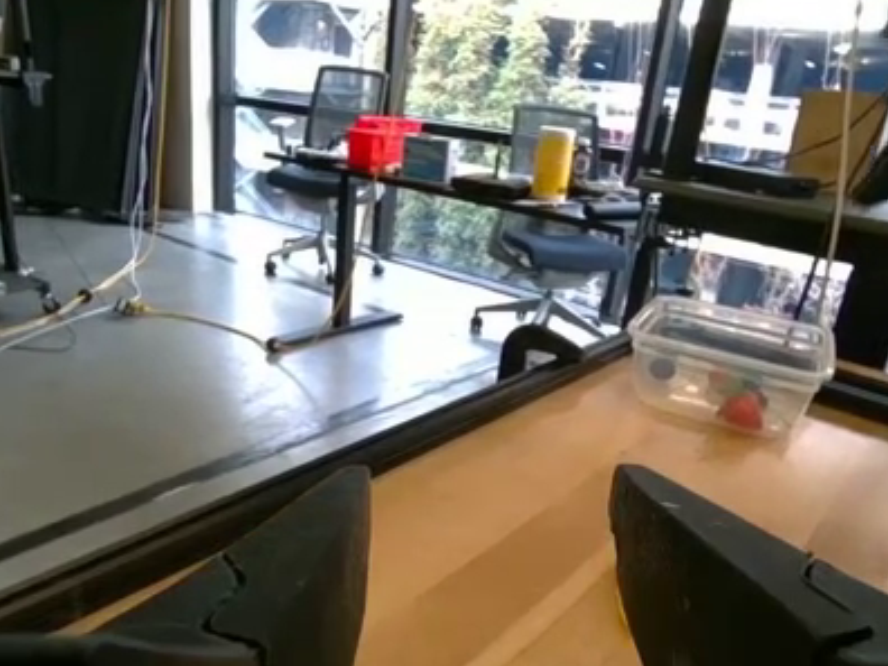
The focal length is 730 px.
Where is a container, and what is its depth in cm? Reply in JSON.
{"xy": [732, 368], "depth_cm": 59.4}
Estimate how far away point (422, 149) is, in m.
2.412
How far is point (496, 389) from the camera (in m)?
0.615
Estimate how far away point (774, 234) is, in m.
1.029
